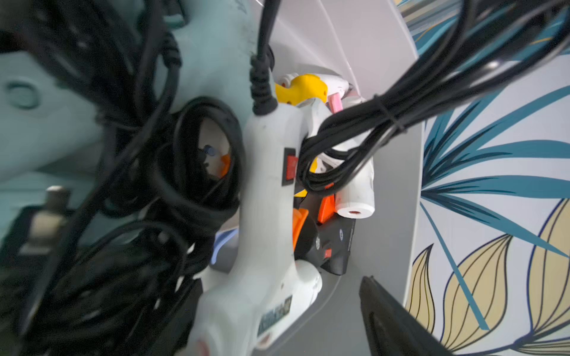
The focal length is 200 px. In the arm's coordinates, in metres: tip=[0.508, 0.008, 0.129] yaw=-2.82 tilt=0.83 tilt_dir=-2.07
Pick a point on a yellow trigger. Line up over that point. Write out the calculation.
Yellow trigger: pixel (304, 89)
Where the gripper would land: (218, 249)
Offset right in the picture: about 0.064 m
Offset up in the picture: about 0.128 m
Picture right, in the arm's axes = (cos(yaw), sin(yaw)) = (cos(-2.82), sin(-2.82)) = (-0.949, -0.316)
Picture up, in the arm's axes = (-sin(yaw), cos(yaw)) = (0.316, -0.949)
Move = offset right * picture right + offset up * picture up = 0.064 * (-0.949, -0.316) + 0.128 * (0.316, -0.949) = (-0.020, -0.142) m
Goal = tip + move = (0.508, 0.008) + (-0.020, -0.142) = (0.488, -0.134) m
Length of the move = sqrt((-0.020)^2 + (-0.142)^2) = 0.143 m
Already lined up (within 0.02 m)? 0.143 >= 0.02, so no
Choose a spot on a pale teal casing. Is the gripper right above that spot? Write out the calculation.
Pale teal casing: pixel (61, 123)
Where the gripper would land: (218, 249)
Offset right in the picture: about -0.080 m
Offset up in the picture: about 0.066 m
Picture right, in the arm's axes = (cos(yaw), sin(yaw)) = (cos(-2.82), sin(-2.82)) = (-0.949, -0.316)
Picture up, in the arm's axes = (-sin(yaw), cos(yaw)) = (0.316, -0.949)
Move = offset right * picture right + offset up * picture up = -0.080 * (-0.949, -0.316) + 0.066 * (0.316, -0.949) = (0.097, -0.037) m
Goal = tip + move = (0.508, 0.008) + (0.097, -0.037) = (0.605, -0.029) m
Length of the move = sqrt(0.097^2 + (-0.037)^2) = 0.104 m
Lined up (within 0.02 m)? 0.104 >= 0.02, so no
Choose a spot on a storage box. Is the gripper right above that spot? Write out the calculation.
Storage box: pixel (395, 222)
Where the gripper would land: (218, 249)
Offset right in the picture: about 0.213 m
Offset up in the picture: about 0.005 m
Picture right, in the arm's axes = (cos(yaw), sin(yaw)) = (cos(-2.82), sin(-2.82)) = (-0.949, -0.316)
Picture up, in the arm's axes = (-sin(yaw), cos(yaw)) = (0.316, -0.949)
Move = offset right * picture right + offset up * picture up = 0.213 * (-0.949, -0.316) + 0.005 * (0.316, -0.949) = (-0.201, -0.072) m
Goal = tip + move = (0.508, 0.008) + (-0.201, -0.072) = (0.307, -0.064) m
Length of the move = sqrt((-0.201)^2 + (-0.072)^2) = 0.214 m
Lined up (within 0.02 m)? 0.214 >= 0.02, so no
